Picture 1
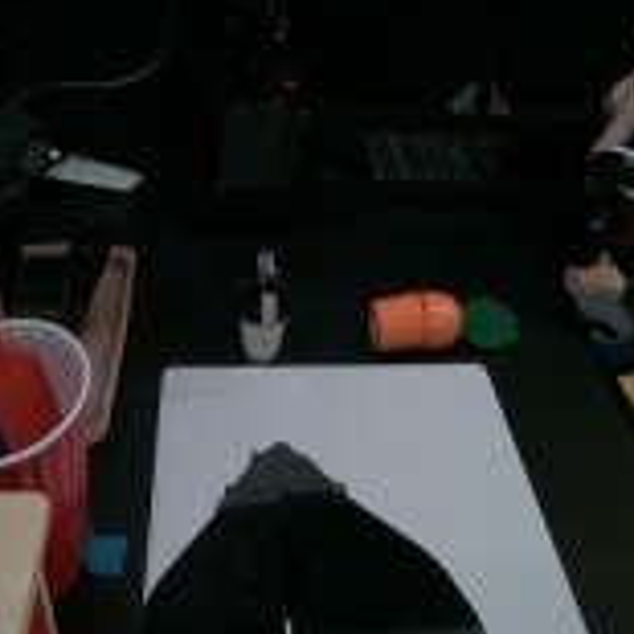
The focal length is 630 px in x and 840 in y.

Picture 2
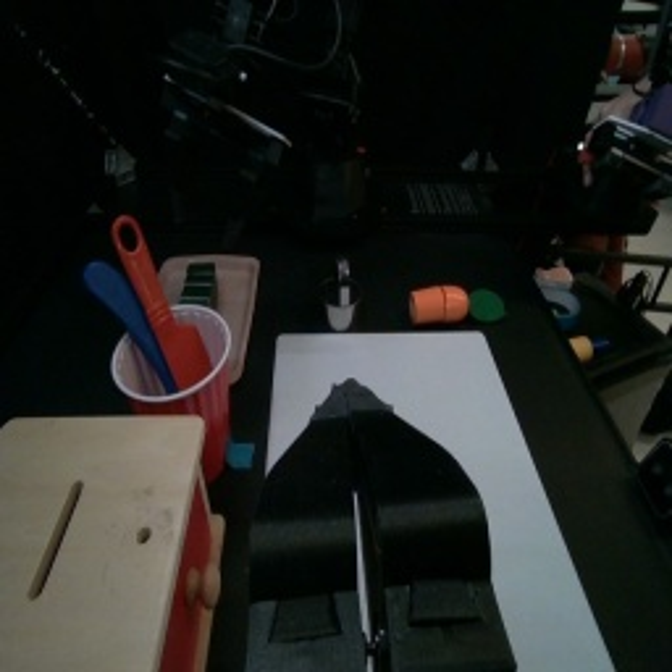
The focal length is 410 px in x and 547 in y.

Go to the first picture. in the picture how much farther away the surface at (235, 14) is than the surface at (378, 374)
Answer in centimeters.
9.8
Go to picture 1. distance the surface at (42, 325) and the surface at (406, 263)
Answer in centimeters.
36.8
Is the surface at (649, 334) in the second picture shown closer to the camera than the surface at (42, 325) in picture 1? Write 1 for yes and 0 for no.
0
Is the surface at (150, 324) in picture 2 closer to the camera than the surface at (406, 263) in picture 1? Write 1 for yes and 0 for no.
1
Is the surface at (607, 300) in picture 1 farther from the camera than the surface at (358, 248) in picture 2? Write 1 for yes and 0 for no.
1
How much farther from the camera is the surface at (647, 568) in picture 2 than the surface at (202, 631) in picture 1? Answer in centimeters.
25.6
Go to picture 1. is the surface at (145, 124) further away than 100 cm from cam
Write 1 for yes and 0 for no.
0
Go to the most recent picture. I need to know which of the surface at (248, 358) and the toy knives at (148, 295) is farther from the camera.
surface at (248, 358)
